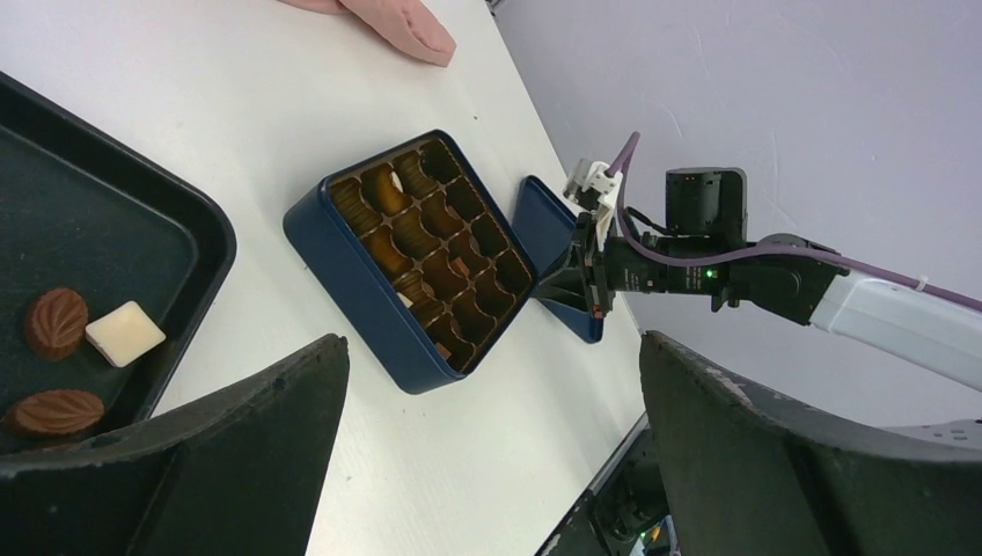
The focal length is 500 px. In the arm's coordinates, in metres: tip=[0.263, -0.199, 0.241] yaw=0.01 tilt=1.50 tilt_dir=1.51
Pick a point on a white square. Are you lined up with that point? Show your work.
White square: at (124, 335)
Where the gripper would land if lowered straight down: (210, 471)
Gap right in the picture ≈ -0.067 m
Gap up in the picture ≈ 0.056 m
Picture right, in the arm's axes = (cos(yaw), sin(yaw)) = (cos(0.01), sin(0.01)) = (1.000, 0.010)
Picture up, in the arm's axes = (-sin(yaw), cos(yaw)) = (-0.010, 1.000)
Move = gap right · picture right + gap up · picture up = -0.067 · (1.000, 0.010) + 0.056 · (-0.010, 1.000) = (-0.068, 0.055) m
Target = tip + move = (0.263, -0.199) + (-0.068, 0.055) = (0.195, -0.144) m
Distance to move = √((-0.068)² + 0.055²) = 0.087 m
Lined up (within 0.02 m)? 0.087 ≥ 0.02, so no
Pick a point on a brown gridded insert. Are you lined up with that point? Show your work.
Brown gridded insert: at (410, 205)
Where the gripper would land if lowered straight down: (210, 471)
Gap right in the picture ≈ 0.081 m
Gap up in the picture ≈ 0.223 m
Picture right, in the arm's axes = (cos(yaw), sin(yaw)) = (cos(0.01), sin(0.01)) = (1.000, 0.010)
Picture up, in the arm's axes = (-sin(yaw), cos(yaw)) = (-0.010, 1.000)
Move = gap right · picture right + gap up · picture up = 0.081 · (1.000, 0.010) + 0.223 · (-0.010, 1.000) = (0.079, 0.224) m
Target = tip + move = (0.263, -0.199) + (0.079, 0.224) = (0.342, 0.025) m
Distance to move = √(0.079² + 0.224²) = 0.238 m
Lined up (within 0.02 m)? 0.238 ≥ 0.02, so no
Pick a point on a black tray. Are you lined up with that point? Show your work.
Black tray: at (114, 232)
Where the gripper would land if lowered straight down: (210, 471)
Gap right in the picture ≈ -0.093 m
Gap up in the picture ≈ 0.120 m
Picture right, in the arm's axes = (cos(yaw), sin(yaw)) = (cos(0.01), sin(0.01)) = (1.000, 0.010)
Picture up, in the arm's axes = (-sin(yaw), cos(yaw)) = (-0.010, 1.000)
Move = gap right · picture right + gap up · picture up = -0.093 · (1.000, 0.010) + 0.120 · (-0.010, 1.000) = (-0.094, 0.119) m
Target = tip + move = (0.263, -0.199) + (-0.094, 0.119) = (0.169, -0.080) m
Distance to move = √((-0.094)² + 0.119²) = 0.152 m
Lined up (within 0.02 m)? 0.152 ≥ 0.02, so no
